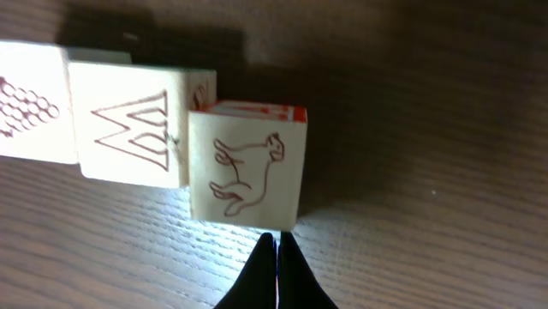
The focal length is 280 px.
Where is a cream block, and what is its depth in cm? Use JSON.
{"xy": [246, 136], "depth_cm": 6.9}
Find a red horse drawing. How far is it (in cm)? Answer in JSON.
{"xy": [244, 191], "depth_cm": 7.3}
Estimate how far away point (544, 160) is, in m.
0.092
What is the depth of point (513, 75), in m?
0.085
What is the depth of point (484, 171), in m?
0.095
